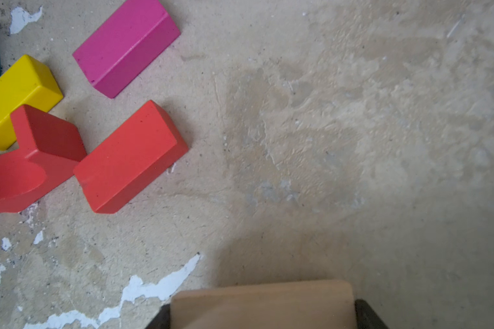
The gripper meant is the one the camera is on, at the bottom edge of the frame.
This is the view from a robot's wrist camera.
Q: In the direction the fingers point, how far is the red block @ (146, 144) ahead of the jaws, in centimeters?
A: 5.7 cm
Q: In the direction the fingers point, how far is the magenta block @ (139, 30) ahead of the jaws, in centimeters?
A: 9.4 cm
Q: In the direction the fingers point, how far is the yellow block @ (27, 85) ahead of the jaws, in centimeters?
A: 9.5 cm
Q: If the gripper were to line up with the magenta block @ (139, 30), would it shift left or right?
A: left
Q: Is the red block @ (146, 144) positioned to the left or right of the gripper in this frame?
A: left
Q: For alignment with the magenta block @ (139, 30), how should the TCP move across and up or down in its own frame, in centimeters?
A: 6.8 cm to the left, then 10.9 cm up
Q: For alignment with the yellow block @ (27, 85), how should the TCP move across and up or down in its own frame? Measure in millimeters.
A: 146 mm to the left, then 82 mm up
